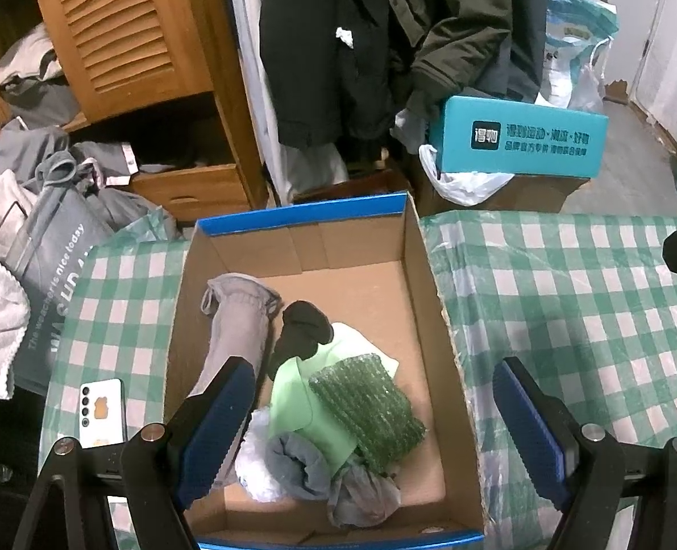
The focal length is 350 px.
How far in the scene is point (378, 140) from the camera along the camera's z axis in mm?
896

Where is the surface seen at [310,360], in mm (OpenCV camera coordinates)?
(-29, 87, 350)

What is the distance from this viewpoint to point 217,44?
0.58 m

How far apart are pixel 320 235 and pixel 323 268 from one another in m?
0.06

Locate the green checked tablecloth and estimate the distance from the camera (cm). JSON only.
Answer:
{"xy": [573, 292], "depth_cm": 37.1}

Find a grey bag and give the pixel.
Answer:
[50, 275]

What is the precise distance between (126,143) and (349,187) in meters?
0.67

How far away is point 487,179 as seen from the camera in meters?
0.55

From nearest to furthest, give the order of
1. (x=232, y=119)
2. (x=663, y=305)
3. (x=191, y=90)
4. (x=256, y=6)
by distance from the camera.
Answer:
(x=663, y=305) < (x=256, y=6) < (x=191, y=90) < (x=232, y=119)

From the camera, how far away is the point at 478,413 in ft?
0.98

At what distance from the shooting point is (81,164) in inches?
27.28

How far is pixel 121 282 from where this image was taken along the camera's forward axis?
44.8 cm

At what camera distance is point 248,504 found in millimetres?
281

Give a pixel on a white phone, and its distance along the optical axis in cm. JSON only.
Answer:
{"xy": [102, 411], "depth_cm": 34.0}

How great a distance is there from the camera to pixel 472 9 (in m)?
0.38

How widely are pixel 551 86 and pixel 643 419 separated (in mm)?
570

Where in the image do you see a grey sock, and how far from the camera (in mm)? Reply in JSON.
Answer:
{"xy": [238, 331], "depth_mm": 297}

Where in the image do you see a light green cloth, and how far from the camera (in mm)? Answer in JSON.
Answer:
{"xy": [306, 411], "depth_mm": 287}

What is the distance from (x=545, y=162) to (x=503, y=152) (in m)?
0.09

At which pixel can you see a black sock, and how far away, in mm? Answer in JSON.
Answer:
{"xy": [300, 331], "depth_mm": 345}

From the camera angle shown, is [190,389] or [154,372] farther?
[154,372]

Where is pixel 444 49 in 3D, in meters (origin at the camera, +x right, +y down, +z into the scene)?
(0.159, -0.353, 0.444)

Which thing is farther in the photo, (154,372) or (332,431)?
(154,372)
